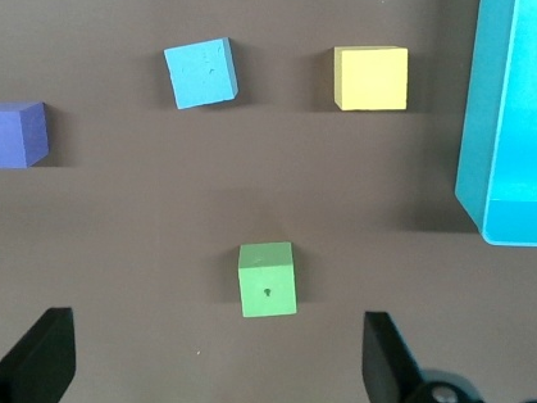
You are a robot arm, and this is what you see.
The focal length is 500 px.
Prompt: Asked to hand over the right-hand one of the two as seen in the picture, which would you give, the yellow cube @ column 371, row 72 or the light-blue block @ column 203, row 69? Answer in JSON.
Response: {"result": "the yellow cube"}

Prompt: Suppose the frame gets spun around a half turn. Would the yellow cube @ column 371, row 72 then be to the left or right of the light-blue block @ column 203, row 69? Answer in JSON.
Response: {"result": "left"}

